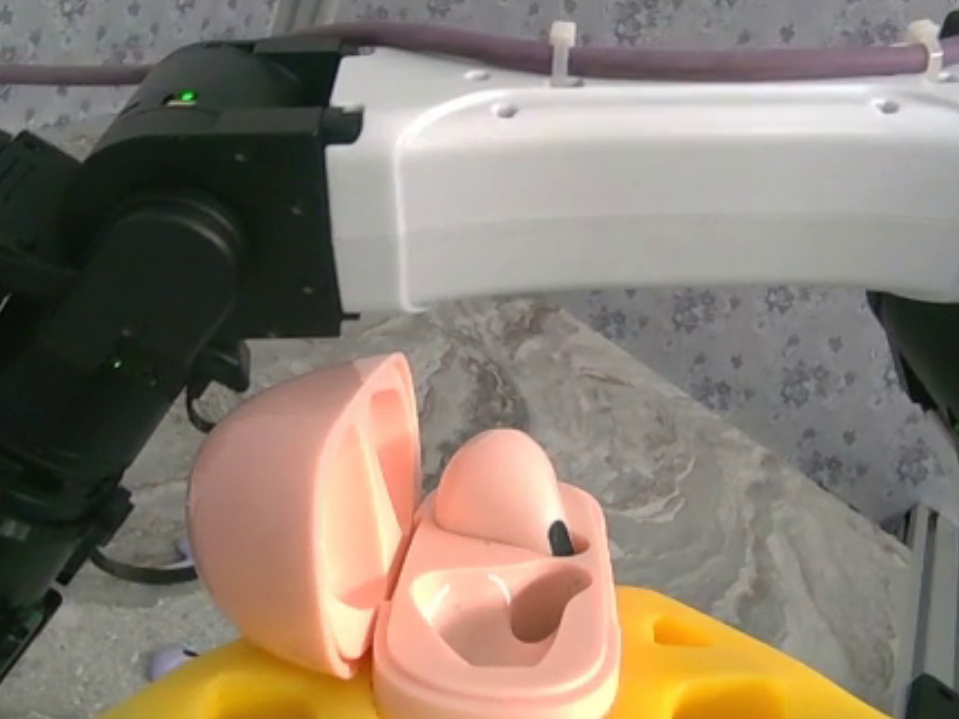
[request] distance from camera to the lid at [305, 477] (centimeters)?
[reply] 6.7 centimeters.
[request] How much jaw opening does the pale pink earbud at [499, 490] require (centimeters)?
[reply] 1.2 centimeters.
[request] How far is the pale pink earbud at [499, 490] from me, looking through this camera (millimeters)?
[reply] 87 millimeters.
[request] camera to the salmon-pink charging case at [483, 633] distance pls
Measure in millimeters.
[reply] 77 millimeters.
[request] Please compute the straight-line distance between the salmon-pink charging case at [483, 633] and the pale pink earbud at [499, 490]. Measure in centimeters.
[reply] 1.5 centimeters.
